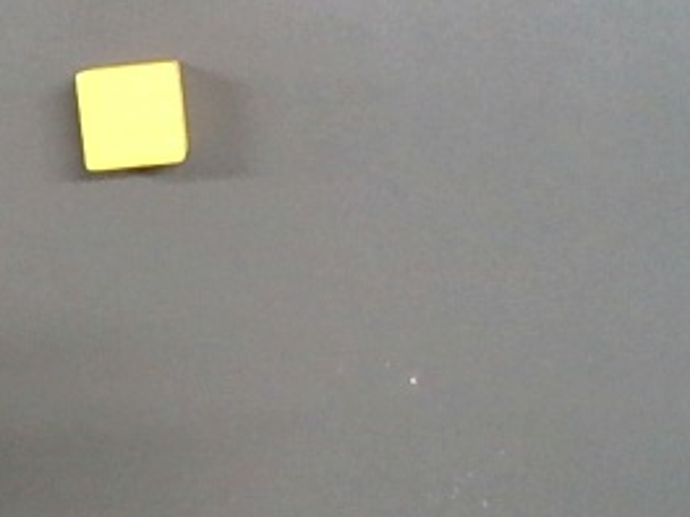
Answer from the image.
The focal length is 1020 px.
Q1. Less than 32 cm from the camera: is that where the surface at <382, 231> is?
A1. no

Q2. How far apart, point to point, are the surface at <503, 43> and the surface at <382, 231>? [centimetres] A rough figure will do.
A2. 12 cm

Q3. Depth of the surface at <361, 486> from the viewer? [centimetres] A rough figure will do.
A3. Roughly 60 cm.

Q4. Taking depth into account, what's the distance between the surface at <301, 385> and the surface at <74, 419>? [centimetres] A rough figure will do.
A4. Just about 13 cm.

Q5. What's the z-distance of the surface at <492, 210> from the camera? [centimetres] A rough figure will do.
A5. Its depth is about 58 cm.

Q6. The surface at <74, 419> closer than 40 cm to the lens?
A6. no

Q7. Measure the straight-line distance from the surface at <361, 486> to the surface at <492, 210>. [centimetres] A rough figure will do.
A7. Roughly 18 cm.

